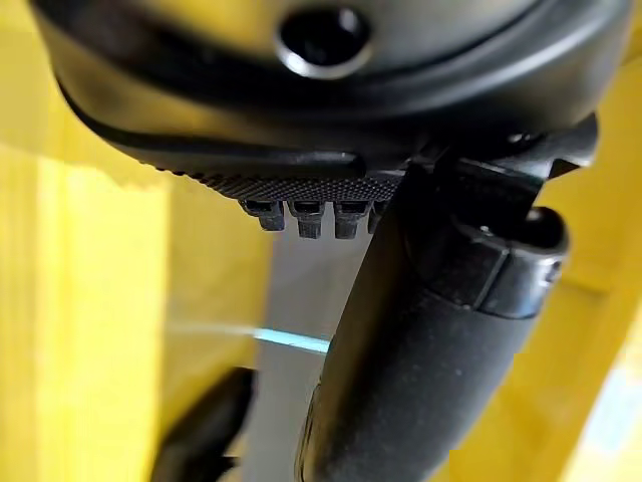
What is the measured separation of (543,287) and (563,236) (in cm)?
1.2

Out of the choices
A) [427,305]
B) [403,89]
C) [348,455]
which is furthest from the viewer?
[348,455]

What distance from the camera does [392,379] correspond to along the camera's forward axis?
7.9cm

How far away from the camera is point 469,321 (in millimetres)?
68

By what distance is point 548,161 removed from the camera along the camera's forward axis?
0.061 metres

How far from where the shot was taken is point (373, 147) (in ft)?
0.206

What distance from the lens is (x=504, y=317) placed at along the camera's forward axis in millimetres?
67

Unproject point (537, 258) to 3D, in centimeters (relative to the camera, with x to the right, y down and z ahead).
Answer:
(4.0, 0.1, 6.0)

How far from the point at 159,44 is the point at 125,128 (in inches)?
0.96

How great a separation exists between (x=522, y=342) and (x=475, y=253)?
30 millimetres

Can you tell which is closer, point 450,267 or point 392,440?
point 450,267

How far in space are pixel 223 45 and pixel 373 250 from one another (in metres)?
0.052

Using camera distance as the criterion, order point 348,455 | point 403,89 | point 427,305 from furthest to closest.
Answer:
point 348,455
point 427,305
point 403,89

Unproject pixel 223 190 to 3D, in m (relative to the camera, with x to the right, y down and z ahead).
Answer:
(-0.034, -0.019, 0.091)

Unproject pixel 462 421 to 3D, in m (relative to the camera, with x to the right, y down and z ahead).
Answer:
(0.033, 0.044, 0.080)

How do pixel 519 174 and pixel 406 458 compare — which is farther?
pixel 406 458

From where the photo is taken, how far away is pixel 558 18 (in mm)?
41

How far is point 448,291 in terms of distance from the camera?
0.218ft

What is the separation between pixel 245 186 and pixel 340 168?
3.3cm

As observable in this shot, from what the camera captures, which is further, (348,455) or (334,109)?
(348,455)

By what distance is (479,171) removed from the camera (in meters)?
0.064

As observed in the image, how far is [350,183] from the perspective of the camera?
8.0cm

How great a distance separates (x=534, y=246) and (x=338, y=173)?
0.147ft
